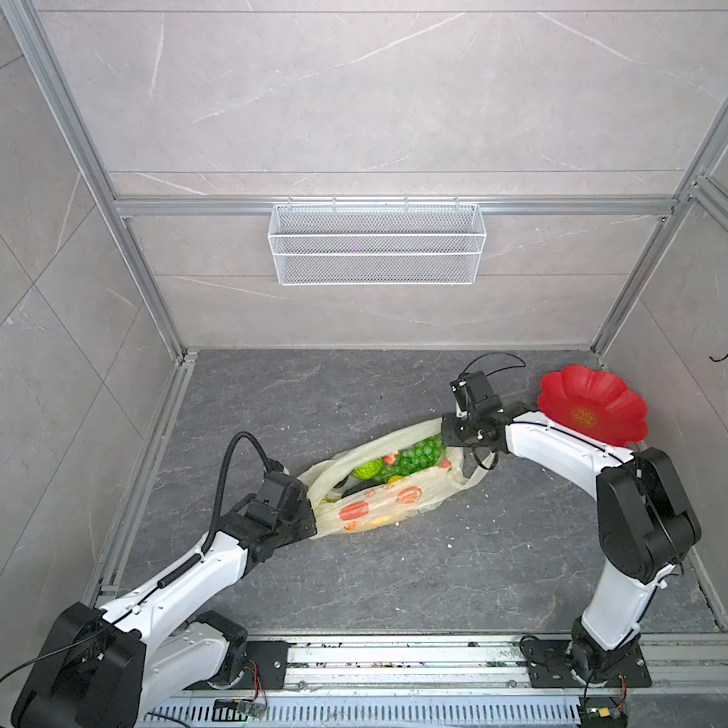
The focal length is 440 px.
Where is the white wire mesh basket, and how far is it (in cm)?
(323, 250), 90.1 cm
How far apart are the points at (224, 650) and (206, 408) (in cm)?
60.6
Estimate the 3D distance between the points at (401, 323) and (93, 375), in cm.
73.2
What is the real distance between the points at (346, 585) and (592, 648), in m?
0.416
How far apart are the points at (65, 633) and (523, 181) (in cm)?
102.4
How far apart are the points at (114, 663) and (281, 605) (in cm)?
44.3
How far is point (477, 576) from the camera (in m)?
0.849
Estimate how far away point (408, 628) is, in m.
0.794
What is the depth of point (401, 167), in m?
0.888
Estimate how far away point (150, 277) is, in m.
1.067
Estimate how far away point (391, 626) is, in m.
0.792
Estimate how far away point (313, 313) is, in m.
1.173
